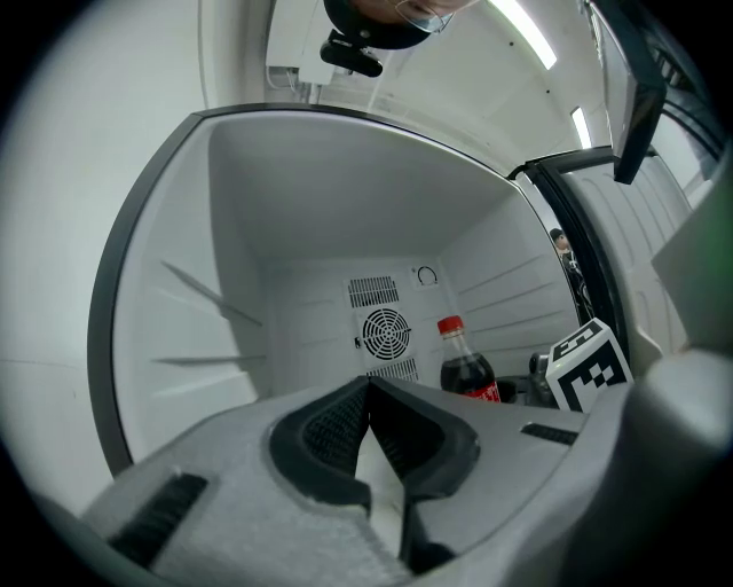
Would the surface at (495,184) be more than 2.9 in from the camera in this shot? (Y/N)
Y
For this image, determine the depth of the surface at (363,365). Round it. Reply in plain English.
10 in or so.
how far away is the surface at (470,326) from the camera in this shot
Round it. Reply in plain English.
Looks like 12 in.
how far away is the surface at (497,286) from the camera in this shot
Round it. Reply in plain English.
It's about 10 in away.
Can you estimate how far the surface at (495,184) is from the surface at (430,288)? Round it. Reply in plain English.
About 8 in apart.
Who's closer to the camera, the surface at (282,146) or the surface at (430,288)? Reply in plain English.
The surface at (282,146) is closer to the camera.
